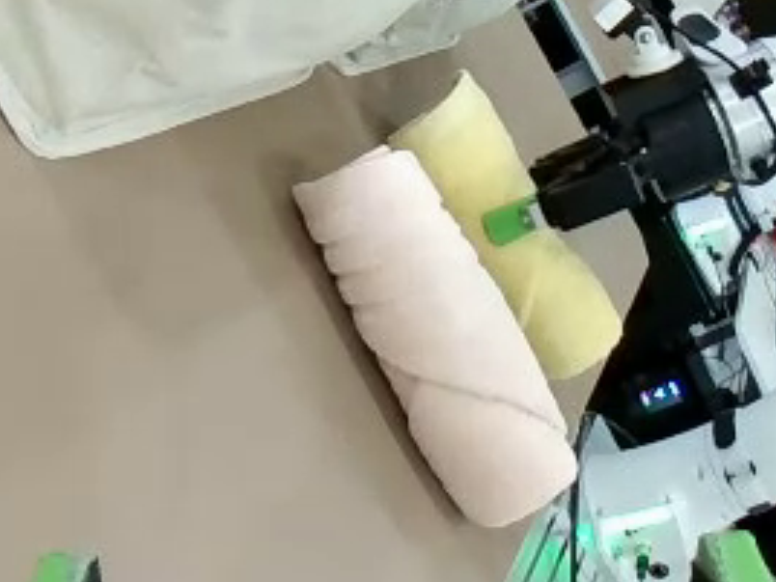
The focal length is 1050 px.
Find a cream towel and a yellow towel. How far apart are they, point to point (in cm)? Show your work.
Cream towel: at (432, 319), depth ≈ 54.4 cm
Yellow towel: at (464, 149), depth ≈ 69.5 cm
Gap in the image plane ≈ 11.1 cm
Depth gap = 69.5 − 54.4 = 15.1 cm
Distance = √(gap in the image plane² + depth gap²) = √(11.1² + 15.1²) = 18.7 cm
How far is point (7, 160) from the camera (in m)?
0.397
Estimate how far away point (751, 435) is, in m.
1.045
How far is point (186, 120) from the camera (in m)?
0.507
